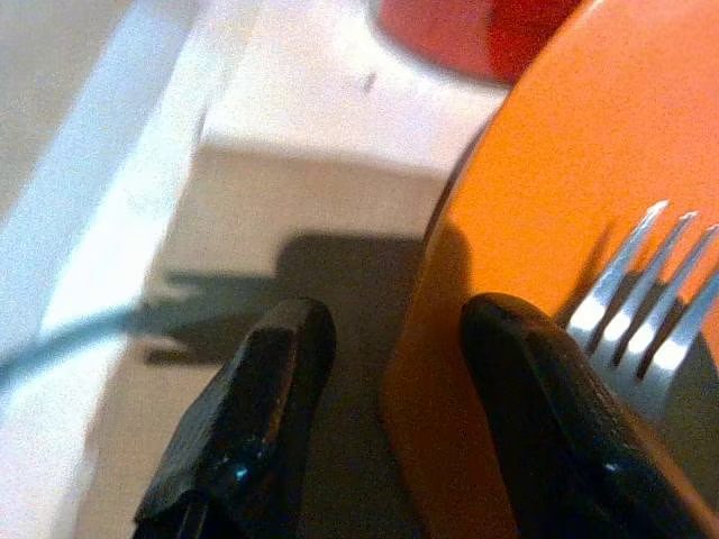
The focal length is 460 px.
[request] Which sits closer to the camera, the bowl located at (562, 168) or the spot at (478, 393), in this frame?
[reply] the spot at (478, 393)
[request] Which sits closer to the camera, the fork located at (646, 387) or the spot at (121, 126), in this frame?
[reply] the fork located at (646, 387)
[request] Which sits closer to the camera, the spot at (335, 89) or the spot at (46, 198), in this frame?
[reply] the spot at (46, 198)
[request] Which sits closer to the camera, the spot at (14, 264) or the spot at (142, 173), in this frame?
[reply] the spot at (14, 264)
